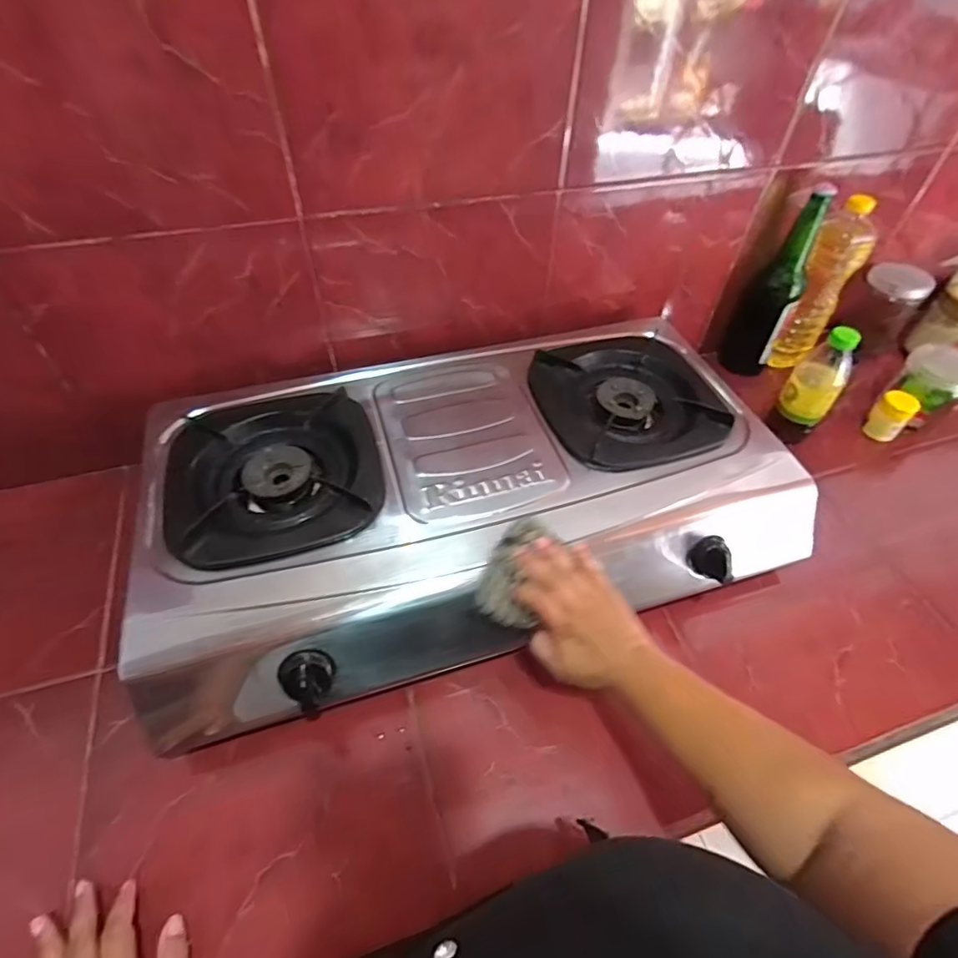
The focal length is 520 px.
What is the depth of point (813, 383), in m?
0.698
